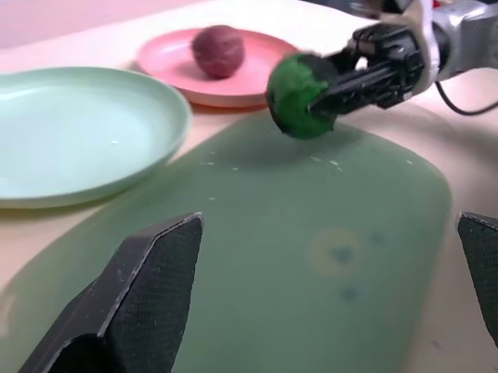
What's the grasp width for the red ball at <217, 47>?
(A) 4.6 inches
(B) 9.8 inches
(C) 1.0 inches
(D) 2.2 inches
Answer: D
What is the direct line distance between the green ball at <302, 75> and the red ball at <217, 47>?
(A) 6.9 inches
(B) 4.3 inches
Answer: A
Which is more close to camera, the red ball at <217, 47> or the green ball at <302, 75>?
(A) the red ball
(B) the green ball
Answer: B
